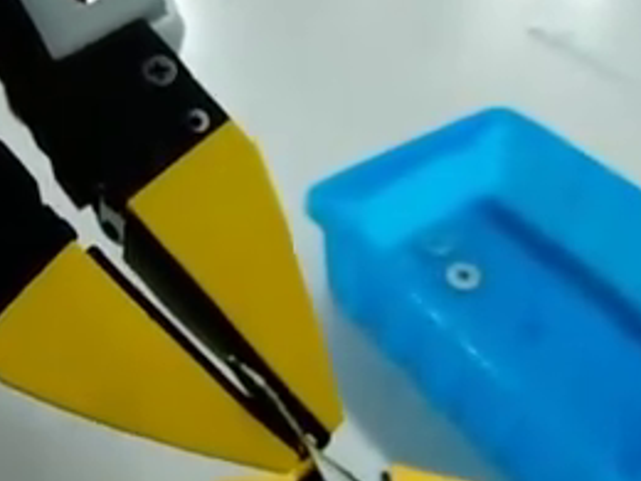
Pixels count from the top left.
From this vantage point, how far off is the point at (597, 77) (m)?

0.388 meters.

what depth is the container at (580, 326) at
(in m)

0.212 meters.

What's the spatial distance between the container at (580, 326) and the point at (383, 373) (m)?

0.092 meters.

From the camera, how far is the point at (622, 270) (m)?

0.213 meters.

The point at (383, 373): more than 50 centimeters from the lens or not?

No.

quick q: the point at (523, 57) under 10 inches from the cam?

No.

